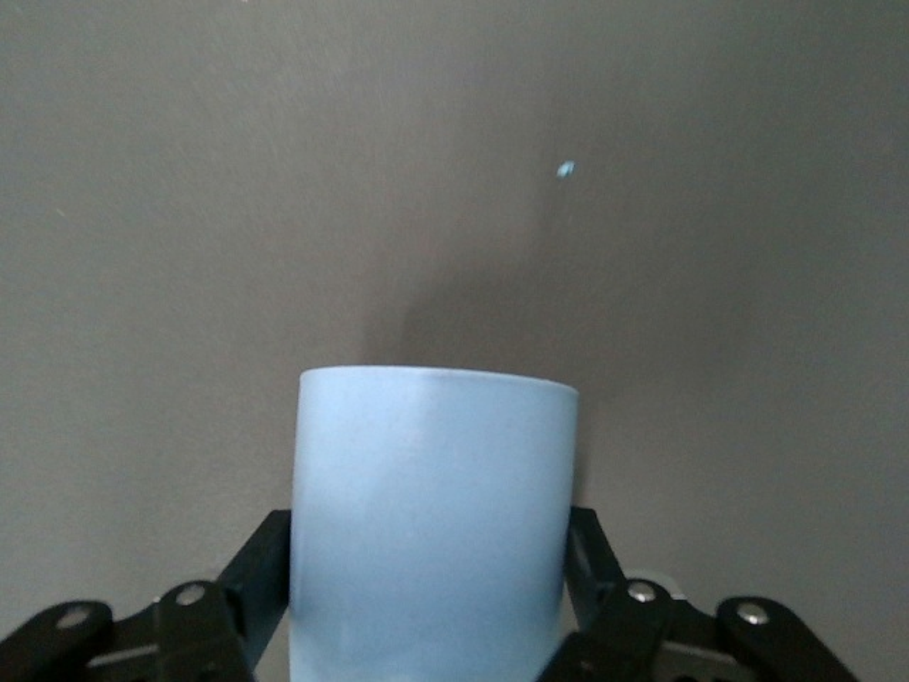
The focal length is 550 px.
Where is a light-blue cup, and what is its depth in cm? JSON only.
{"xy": [433, 472], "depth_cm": 11.9}
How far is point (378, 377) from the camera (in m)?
0.120
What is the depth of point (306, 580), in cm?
12.8
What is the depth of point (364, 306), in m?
0.229
